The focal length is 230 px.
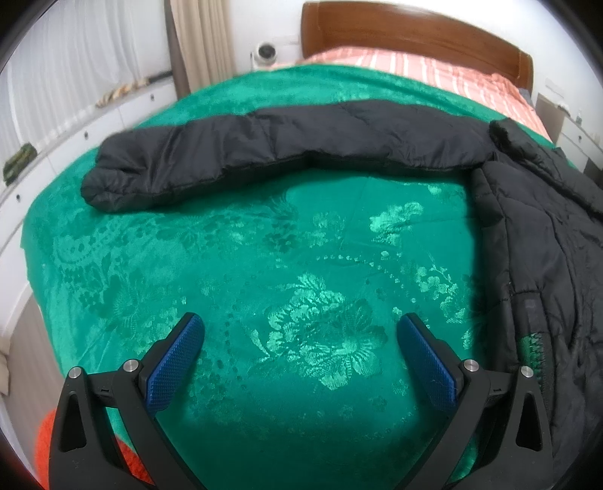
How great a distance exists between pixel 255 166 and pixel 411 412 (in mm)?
164

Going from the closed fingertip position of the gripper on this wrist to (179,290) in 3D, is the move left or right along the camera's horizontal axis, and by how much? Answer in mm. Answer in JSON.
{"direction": "left", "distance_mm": 65}

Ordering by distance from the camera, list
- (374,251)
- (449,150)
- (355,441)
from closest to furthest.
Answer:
(355,441)
(374,251)
(449,150)

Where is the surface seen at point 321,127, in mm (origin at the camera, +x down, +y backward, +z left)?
(-101, -174, -17)

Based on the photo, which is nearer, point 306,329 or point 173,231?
point 306,329

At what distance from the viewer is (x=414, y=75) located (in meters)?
0.851

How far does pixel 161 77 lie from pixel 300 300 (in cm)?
204.4

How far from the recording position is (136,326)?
0.098 m

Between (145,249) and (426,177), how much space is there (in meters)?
0.219

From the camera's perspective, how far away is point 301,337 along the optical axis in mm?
97

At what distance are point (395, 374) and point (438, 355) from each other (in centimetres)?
2.3

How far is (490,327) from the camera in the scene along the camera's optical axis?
0.083 meters

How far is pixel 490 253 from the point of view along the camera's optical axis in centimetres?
10.0

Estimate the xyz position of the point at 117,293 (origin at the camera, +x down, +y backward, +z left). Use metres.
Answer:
(0.027, -0.110, 0.115)

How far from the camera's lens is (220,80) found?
1576mm

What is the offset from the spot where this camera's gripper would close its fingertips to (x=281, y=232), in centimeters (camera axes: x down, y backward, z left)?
(-4.5, -0.7, 1.1)

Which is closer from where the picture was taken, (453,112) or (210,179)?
(210,179)

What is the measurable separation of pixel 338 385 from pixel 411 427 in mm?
38

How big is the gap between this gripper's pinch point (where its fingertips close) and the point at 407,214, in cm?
9.3

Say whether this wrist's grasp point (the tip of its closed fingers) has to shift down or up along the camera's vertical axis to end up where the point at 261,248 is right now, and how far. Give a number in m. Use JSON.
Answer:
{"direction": "up", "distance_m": 0.035}

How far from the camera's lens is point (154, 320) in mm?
101

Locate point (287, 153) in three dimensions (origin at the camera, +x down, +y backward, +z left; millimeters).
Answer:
(-65, -149, 9)

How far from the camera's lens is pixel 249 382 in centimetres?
8.4

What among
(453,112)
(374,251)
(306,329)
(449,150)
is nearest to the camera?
(306,329)

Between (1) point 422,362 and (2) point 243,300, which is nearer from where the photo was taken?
(1) point 422,362

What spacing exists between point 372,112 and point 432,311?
0.198 m

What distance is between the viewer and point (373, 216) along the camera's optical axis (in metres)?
0.142
